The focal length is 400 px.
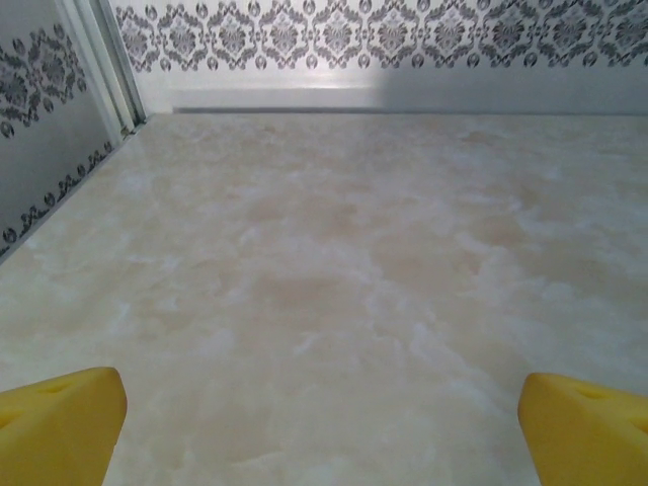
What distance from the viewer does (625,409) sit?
0.237 feet

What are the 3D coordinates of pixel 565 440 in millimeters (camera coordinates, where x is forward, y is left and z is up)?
(78, -49, -39)

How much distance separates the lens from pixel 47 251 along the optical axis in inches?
11.47

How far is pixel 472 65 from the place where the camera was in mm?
437

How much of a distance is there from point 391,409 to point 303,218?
0.525 feet

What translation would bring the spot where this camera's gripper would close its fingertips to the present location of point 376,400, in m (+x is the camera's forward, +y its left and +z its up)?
(0.099, -0.028, -0.040)

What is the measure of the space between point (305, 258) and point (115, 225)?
157 millimetres

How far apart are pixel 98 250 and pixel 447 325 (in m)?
0.245

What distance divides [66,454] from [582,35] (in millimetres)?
528

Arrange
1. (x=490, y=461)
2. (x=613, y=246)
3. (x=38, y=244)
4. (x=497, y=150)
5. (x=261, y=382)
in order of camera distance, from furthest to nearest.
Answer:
1. (x=497, y=150)
2. (x=38, y=244)
3. (x=613, y=246)
4. (x=261, y=382)
5. (x=490, y=461)

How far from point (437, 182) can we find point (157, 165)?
259mm

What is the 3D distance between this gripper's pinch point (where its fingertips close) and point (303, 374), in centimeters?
11.6

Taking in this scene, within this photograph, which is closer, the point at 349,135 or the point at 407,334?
the point at 407,334

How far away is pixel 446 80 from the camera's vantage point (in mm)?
450

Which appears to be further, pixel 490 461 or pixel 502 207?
pixel 502 207

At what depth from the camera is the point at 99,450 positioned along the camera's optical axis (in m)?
0.086

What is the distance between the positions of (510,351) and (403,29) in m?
0.360

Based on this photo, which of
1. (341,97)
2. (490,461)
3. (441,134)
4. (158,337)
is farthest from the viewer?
(341,97)

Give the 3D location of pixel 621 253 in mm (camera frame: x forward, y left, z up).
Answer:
(258, -199, -5)

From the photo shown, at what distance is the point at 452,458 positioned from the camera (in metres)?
0.171

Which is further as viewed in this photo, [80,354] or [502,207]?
[502,207]

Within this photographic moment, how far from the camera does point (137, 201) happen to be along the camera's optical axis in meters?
0.335

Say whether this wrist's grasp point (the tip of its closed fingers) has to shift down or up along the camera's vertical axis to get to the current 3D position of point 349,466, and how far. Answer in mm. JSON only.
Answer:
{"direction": "down", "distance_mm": 61}

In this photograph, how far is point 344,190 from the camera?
1.086ft

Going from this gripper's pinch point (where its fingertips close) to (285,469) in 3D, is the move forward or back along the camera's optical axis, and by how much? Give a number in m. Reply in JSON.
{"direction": "forward", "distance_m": 0.077}

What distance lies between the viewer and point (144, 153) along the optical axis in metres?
0.402

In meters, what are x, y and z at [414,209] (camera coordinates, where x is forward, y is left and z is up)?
(0.307, -0.075, 0.029)
